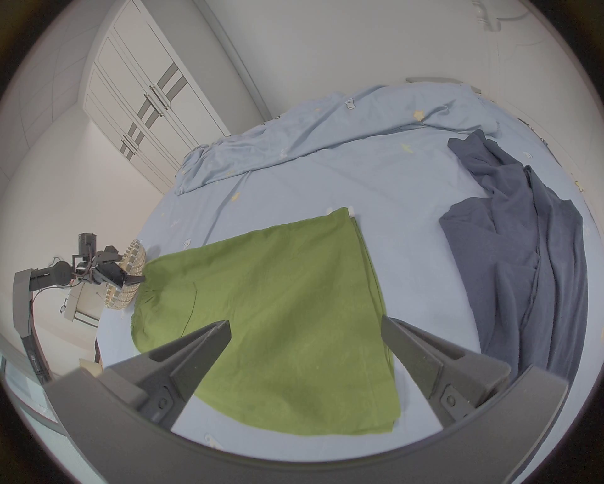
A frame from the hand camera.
the surface at (195, 255) distance to camera: 0.27 metres.
estimated depth of the surface at (389, 132): 0.34 metres.
distance from camera to the surface at (223, 272): 0.26 metres.
true distance the surface at (223, 272) to the surface at (195, 255): 0.07 metres.
the surface at (250, 345) vs the surface at (410, 347) closest: The surface at (410, 347).
